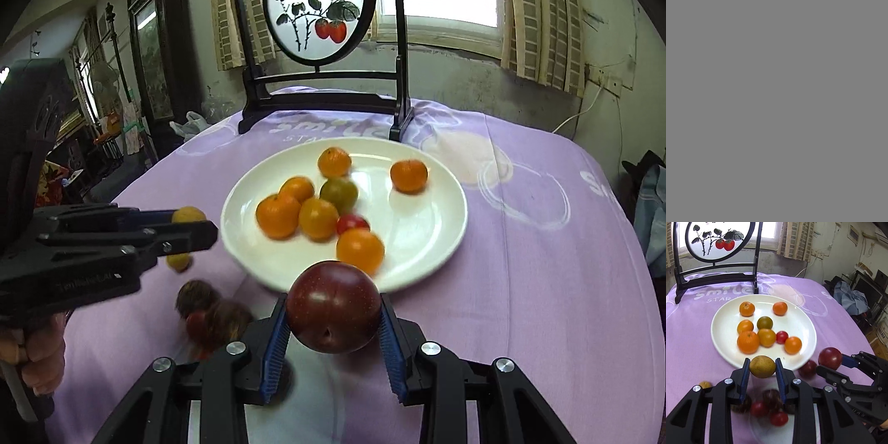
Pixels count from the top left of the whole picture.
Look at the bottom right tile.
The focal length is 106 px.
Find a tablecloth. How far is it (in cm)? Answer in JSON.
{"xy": [677, 329], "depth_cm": 23.5}
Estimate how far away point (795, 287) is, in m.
0.45
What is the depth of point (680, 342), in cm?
21.3
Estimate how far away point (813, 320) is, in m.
0.32
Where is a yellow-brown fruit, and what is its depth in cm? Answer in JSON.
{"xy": [762, 366], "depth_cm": 10.3}
